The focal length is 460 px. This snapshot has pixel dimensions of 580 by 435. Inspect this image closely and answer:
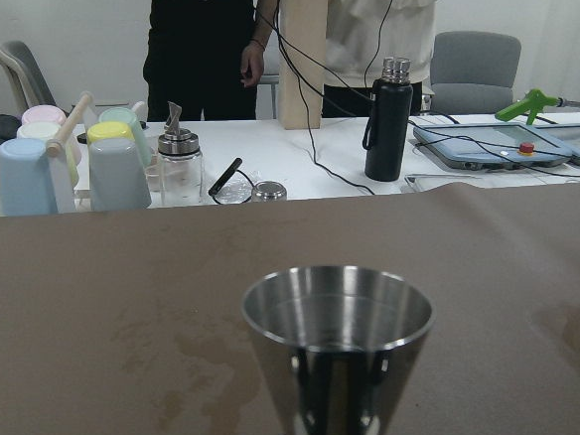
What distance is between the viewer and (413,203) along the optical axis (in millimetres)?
586

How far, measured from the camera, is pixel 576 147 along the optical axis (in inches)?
41.33

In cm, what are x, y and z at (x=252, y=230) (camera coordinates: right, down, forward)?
(-4.1, 1.5, 51.1)

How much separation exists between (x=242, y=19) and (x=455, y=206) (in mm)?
1107

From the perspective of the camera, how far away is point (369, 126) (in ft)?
2.88

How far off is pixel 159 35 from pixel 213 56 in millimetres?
177

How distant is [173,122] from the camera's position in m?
0.57

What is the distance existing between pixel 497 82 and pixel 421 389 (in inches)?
92.16

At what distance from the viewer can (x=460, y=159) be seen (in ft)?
3.14

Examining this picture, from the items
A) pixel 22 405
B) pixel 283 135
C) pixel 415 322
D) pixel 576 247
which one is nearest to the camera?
pixel 415 322

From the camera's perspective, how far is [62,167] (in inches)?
21.18

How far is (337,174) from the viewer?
3.049 ft

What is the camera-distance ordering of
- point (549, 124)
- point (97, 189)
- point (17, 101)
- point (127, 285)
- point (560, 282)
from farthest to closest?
point (17, 101) → point (549, 124) → point (97, 189) → point (560, 282) → point (127, 285)

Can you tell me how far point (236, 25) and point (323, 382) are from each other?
1.44 metres

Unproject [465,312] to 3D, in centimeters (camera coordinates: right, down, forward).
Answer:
(15.3, 8.3, 40.2)

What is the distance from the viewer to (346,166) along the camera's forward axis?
969mm

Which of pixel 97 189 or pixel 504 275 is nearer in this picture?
pixel 504 275

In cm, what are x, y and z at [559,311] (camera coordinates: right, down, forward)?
(24.0, 8.4, 40.8)

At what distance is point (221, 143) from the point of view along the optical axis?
1063mm

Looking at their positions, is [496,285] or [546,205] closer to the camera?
[496,285]

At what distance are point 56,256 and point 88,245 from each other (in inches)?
1.26

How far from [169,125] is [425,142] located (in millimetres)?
674

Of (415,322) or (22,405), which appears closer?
(415,322)
